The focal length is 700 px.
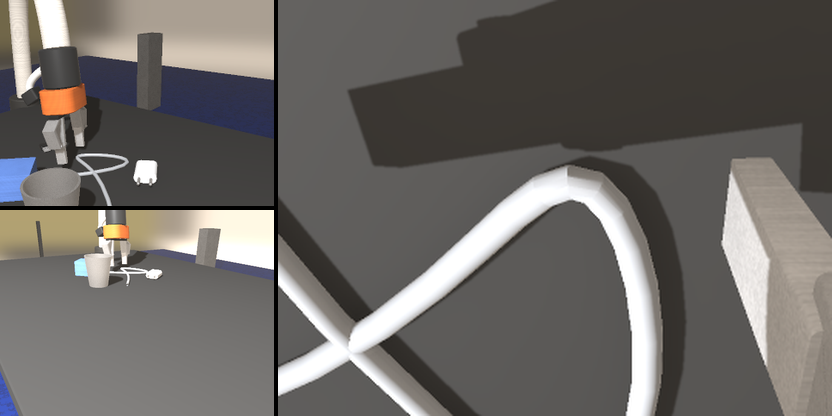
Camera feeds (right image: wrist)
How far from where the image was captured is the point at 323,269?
0.484 ft

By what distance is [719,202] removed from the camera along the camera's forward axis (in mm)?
127

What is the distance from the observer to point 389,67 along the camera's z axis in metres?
0.116

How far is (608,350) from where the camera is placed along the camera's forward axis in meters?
0.155

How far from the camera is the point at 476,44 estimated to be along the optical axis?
0.112 meters

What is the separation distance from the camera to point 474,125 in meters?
0.122

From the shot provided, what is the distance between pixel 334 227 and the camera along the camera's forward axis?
14.0 centimetres

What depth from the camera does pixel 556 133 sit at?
0.397 ft
